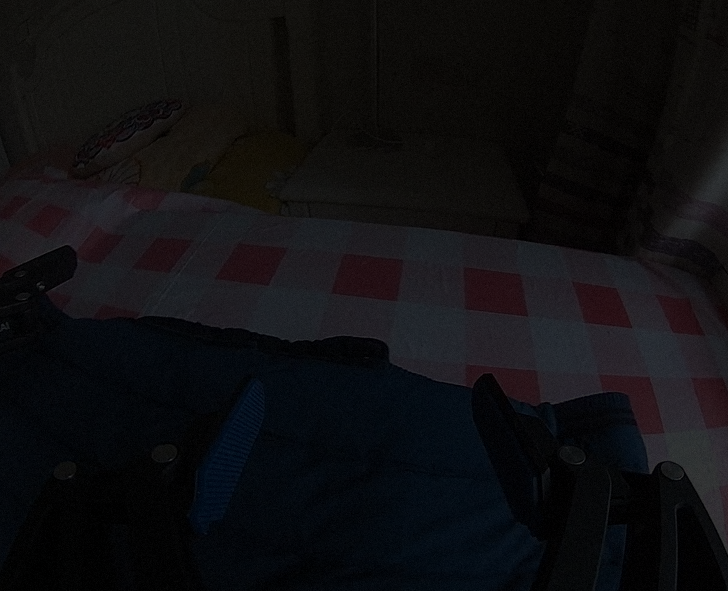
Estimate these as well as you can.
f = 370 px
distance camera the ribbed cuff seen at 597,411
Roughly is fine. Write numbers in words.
Seventeen centimetres.

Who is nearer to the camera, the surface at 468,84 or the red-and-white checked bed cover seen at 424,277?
The red-and-white checked bed cover seen at 424,277.

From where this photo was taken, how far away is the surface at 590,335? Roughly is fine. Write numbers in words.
Twenty-eight centimetres.

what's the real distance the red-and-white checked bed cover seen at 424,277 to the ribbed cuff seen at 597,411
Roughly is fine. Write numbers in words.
Twenty centimetres.

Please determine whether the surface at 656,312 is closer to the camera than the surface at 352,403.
No.

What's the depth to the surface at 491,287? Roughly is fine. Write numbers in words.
Thirty-two centimetres.

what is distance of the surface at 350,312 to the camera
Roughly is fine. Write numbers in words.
Thirty centimetres.

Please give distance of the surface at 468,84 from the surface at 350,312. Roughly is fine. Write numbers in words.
Eighty-seven centimetres.

